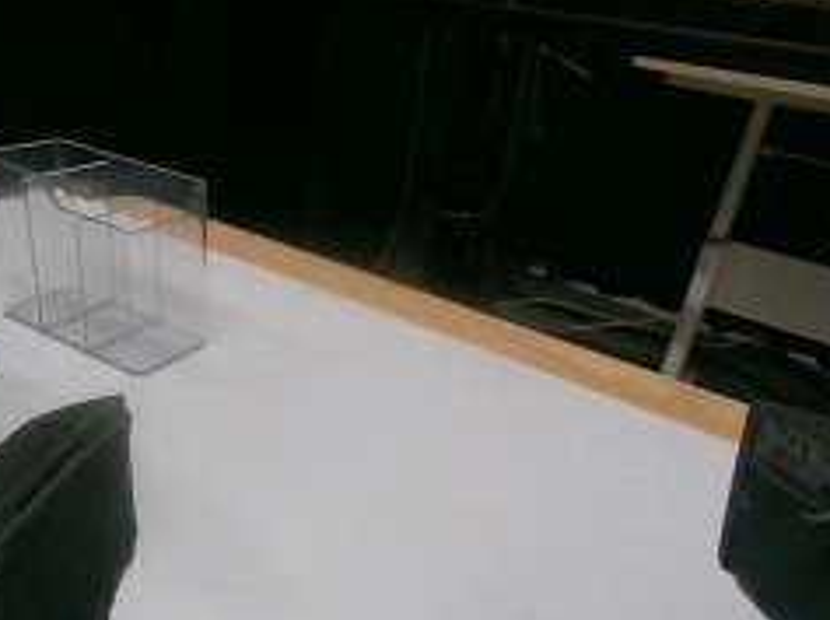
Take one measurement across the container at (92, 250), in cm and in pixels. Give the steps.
Real size ≈ 12.0 cm
Edges: (96, 148), (96, 355)
Apparent size = 355 − 148 = 207 px
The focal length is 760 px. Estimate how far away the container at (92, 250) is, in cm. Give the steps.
Distance = focal length × real size ÷ apparent size = 760 × 12.0 ÷ 207 = 44.1 cm
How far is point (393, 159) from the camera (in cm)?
160.4
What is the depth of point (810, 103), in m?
1.117
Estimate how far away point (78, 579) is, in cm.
8.2
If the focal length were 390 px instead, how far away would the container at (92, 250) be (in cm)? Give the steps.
Distance = focal length × real size ÷ apparent size = 390 × 12.0 ÷ 207 = 22.6 cm
